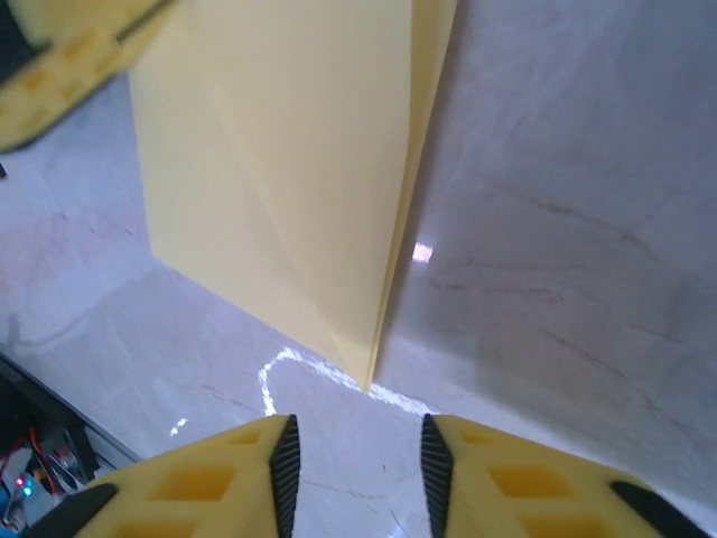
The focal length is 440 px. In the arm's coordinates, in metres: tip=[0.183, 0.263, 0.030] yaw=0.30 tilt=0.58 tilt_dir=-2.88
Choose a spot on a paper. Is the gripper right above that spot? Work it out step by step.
Paper: pixel (368, 381)
Going straight down, the gripper lands at: (412, 374)
Error right in the picture ≈ -0.014 m
Error up in the picture ≈ -0.008 m
Picture right, in the arm's axes = (cos(yaw), sin(yaw)) = (cos(0.30), sin(0.30)) = (0.955, 0.296)
Picture up, in the arm's axes = (-sin(yaw), cos(yaw)) = (-0.296, 0.955)
Move = error right × picture right + error up × picture up = -0.014 × (0.955, 0.296) + (-0.008) × (-0.296, 0.955) = (-0.011, -0.012) m
Goal = tip + move = (0.183, 0.263) + (-0.011, -0.012) = (0.172, 0.251) m
Length of the move = √((-0.011)² + (-0.012)²) = 0.016 m
Lined up (within 0.02 m)? 0.016 < 0.02, so yes
